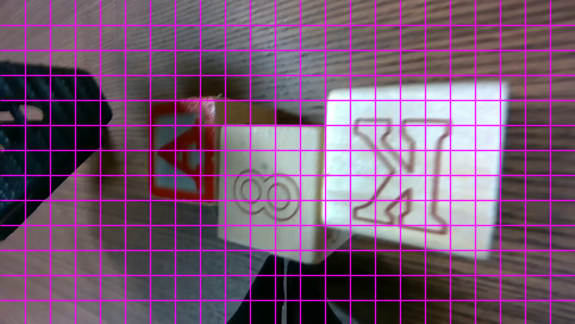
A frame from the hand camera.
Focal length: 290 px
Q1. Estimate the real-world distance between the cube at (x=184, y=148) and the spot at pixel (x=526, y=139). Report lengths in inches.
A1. About 3.4 inches

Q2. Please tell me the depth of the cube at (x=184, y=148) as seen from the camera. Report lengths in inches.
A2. About 3.2 inches

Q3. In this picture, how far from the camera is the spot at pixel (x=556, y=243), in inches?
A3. About 2.5 inches

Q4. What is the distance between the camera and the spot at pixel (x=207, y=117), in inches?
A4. About 3.0 inches

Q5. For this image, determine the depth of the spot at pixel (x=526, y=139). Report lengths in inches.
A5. About 2.6 inches

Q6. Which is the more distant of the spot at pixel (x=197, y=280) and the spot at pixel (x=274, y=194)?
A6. The spot at pixel (x=197, y=280)

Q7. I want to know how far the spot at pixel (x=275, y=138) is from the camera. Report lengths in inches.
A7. About 2.6 inches

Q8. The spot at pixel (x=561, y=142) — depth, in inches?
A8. About 2.5 inches

